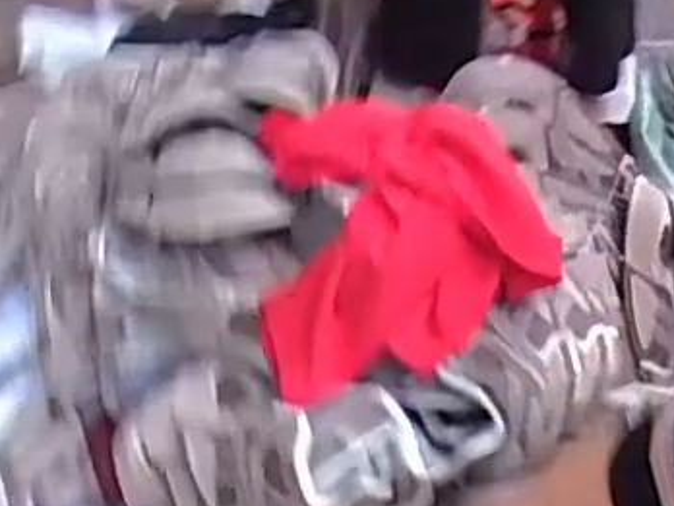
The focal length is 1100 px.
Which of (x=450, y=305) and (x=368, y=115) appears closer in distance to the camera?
(x=450, y=305)

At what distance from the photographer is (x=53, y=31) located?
1.565 meters

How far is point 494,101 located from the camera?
991 millimetres

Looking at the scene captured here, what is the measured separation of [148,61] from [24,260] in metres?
0.539

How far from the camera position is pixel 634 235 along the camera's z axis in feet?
3.214

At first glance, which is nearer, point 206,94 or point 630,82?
point 206,94

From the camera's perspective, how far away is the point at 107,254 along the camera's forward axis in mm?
856

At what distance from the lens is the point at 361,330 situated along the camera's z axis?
80.2 centimetres

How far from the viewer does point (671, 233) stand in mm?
995

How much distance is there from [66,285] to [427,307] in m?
0.336

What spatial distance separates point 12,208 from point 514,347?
1.519 ft

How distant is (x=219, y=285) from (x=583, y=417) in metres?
0.293

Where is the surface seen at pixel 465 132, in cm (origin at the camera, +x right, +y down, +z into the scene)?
(10.3, -9.6, 87.0)

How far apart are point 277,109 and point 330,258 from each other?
0.149m

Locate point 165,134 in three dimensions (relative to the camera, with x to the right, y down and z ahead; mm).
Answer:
(-134, -93, 863)

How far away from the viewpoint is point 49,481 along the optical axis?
2.881 ft

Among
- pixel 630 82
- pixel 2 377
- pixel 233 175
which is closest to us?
pixel 233 175

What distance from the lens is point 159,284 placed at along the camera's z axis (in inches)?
33.34

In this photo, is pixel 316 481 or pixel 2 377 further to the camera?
pixel 2 377

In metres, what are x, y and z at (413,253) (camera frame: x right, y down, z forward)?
(0.055, 0.000, 0.792)

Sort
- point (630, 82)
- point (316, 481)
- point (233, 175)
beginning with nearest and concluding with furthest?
point (316, 481) → point (233, 175) → point (630, 82)

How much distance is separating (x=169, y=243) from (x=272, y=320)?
3.83 inches

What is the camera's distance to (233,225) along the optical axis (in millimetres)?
812
